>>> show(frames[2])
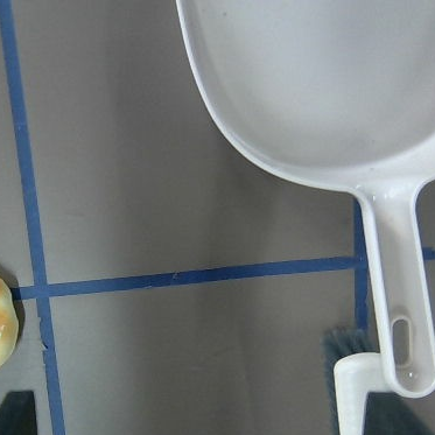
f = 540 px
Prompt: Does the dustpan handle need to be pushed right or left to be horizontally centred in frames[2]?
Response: left

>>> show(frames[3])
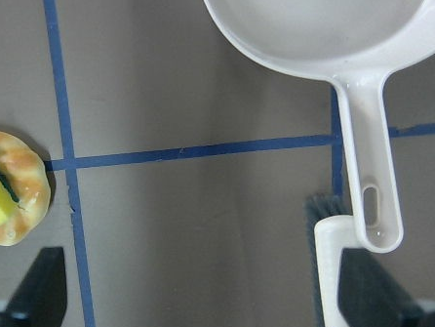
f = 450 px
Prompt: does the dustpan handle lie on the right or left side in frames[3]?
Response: right

